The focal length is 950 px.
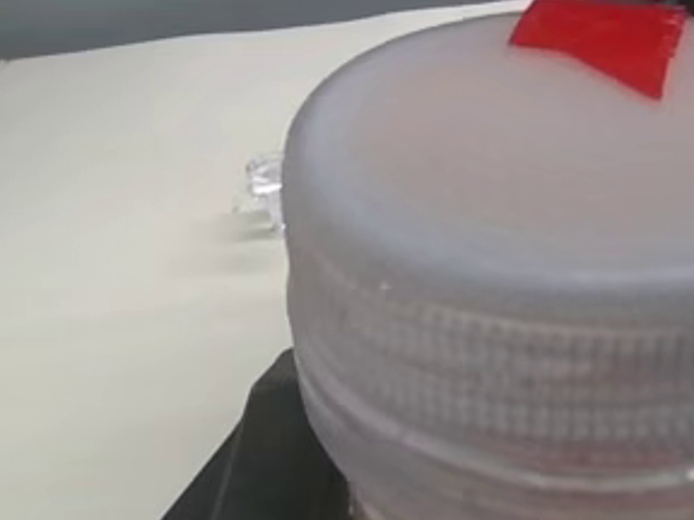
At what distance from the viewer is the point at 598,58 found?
6.2 centimetres

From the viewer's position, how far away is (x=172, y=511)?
66 mm

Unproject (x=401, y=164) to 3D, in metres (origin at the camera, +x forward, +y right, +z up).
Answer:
(0.057, 0.003, 0.006)

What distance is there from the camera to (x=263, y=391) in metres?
0.073

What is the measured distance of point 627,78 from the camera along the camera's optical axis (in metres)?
0.061

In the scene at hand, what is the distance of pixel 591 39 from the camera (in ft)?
0.211

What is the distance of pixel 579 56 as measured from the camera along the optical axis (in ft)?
0.207

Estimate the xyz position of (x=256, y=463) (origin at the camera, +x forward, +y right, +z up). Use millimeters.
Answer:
(67, -6, -14)

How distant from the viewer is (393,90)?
0.063m

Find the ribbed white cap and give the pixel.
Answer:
[596, 287]

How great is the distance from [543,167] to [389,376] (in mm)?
15

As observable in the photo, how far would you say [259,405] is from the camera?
0.072 m

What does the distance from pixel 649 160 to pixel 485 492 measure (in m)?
0.022
